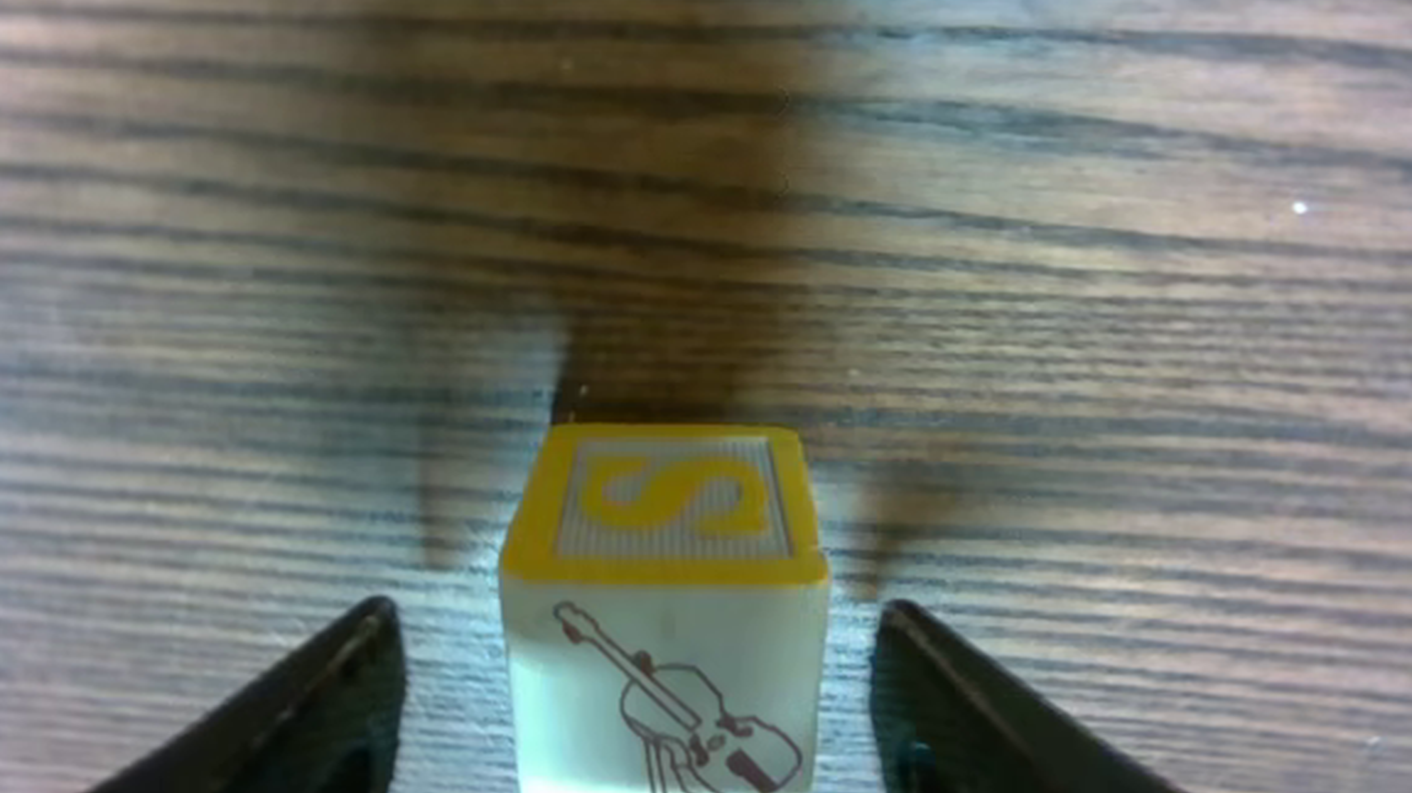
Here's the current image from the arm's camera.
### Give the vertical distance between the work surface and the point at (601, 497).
It's 16 mm up.

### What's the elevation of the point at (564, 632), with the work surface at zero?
Its height is 29 mm.

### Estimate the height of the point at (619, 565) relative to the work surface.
It's 26 mm up.

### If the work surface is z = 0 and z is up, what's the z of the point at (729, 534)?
Its height is 21 mm.

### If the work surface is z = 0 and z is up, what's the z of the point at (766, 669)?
It's 29 mm up.

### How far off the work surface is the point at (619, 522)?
Its height is 20 mm.

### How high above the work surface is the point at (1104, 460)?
It's 0 mm up.

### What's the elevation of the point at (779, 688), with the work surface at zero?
It's 29 mm up.

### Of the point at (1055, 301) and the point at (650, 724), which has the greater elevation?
It's the point at (650, 724).

